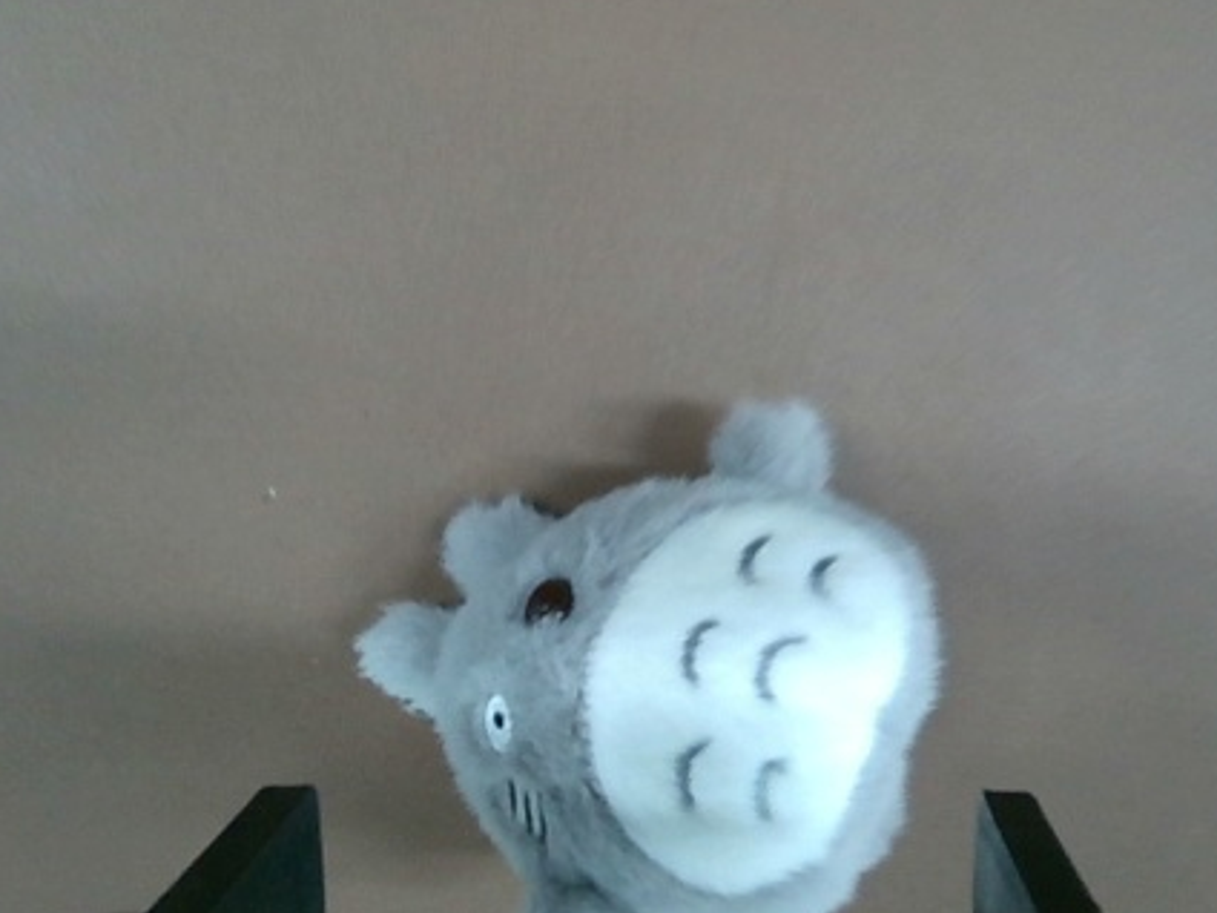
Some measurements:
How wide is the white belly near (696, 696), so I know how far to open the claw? About 4.7 centimetres, judging by the image.
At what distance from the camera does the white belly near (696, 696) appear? Maybe 17.4 centimetres.
